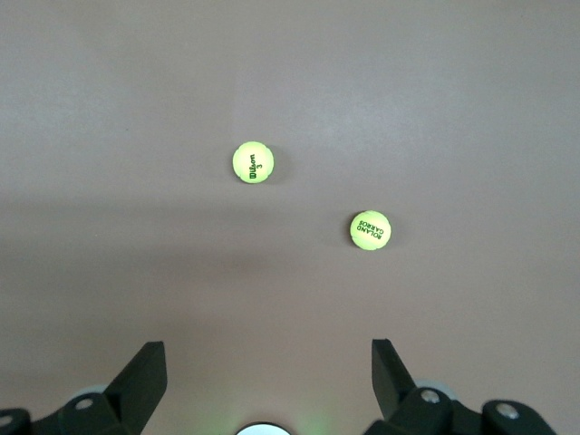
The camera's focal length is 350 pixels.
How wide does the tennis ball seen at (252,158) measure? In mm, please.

67 mm

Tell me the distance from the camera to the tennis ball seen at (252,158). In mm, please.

564 mm

